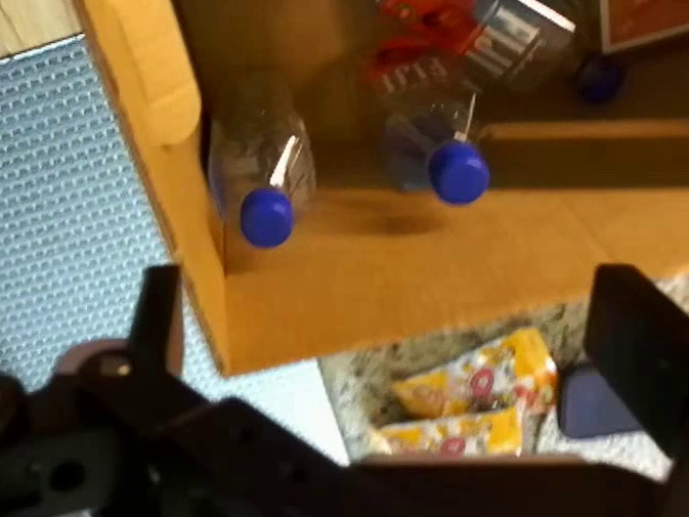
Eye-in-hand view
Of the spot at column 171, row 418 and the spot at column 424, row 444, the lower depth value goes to the spot at column 171, row 418.
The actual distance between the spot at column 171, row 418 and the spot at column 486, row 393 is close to 0.502 m.
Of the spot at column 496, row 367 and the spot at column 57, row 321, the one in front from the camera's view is the spot at column 496, row 367.
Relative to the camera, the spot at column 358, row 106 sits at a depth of 0.556 m.
